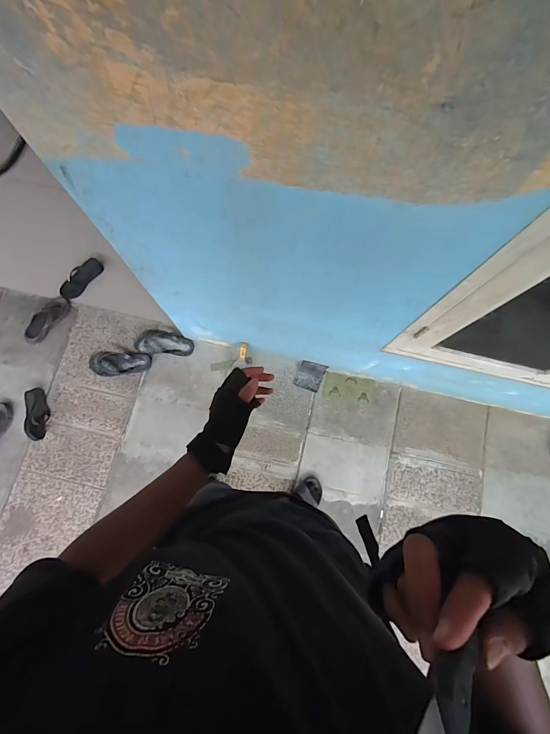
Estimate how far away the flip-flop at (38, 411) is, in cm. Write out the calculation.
Opposite edges: (37, 387), (37, 441)
Physical span ≈ 24.3 cm
Span in pixels = 441 − 387 = 54 px
Focal length ≈ 340 px
Depth = focal length × physical span / span in pixels = 340 × 24.3 / 54 = 153.0 cm
